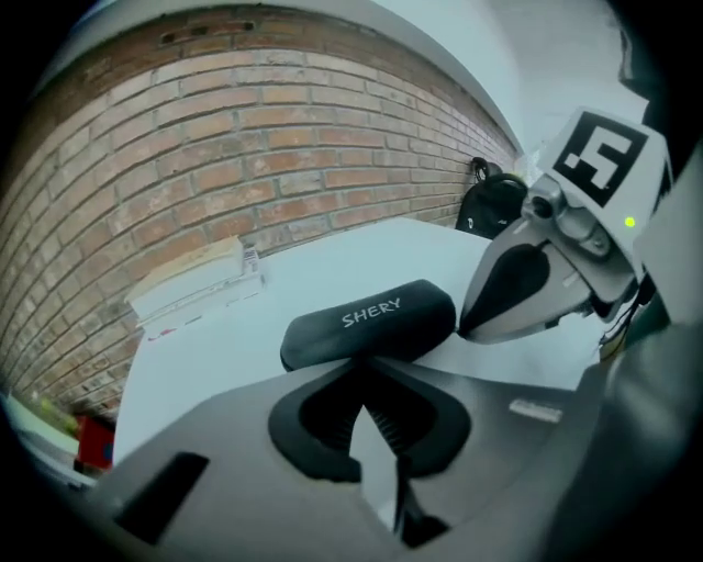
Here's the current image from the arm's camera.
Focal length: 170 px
- How far do you reckon the surface at 314,220 is from the surface at 288,199?
- 91 mm
- Tell me if the case is nearer to the camera than 68 mm. (yes/no)
- No
